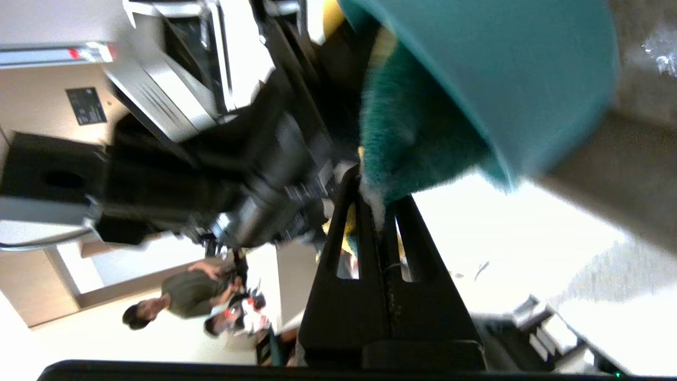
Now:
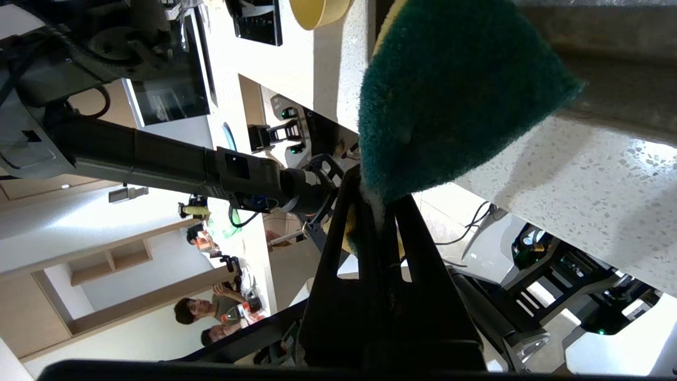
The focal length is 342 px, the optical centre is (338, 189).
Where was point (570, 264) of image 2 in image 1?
hidden
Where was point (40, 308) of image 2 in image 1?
[50, 281]
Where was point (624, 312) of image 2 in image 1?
hidden
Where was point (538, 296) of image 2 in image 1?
[554, 338]
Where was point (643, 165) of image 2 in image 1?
out of view
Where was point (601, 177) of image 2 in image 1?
out of view
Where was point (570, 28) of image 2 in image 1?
[641, 94]
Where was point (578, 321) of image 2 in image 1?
[593, 364]
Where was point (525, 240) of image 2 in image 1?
hidden
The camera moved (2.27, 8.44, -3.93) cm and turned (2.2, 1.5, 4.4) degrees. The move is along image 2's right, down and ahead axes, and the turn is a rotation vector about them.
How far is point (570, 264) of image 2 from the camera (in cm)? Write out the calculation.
Same point in image 1: hidden, so can't triangulate
Depth ~ 89.6 cm
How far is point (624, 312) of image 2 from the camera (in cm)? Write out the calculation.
Same point in image 1: hidden, so can't triangulate
Depth ~ 88.9 cm
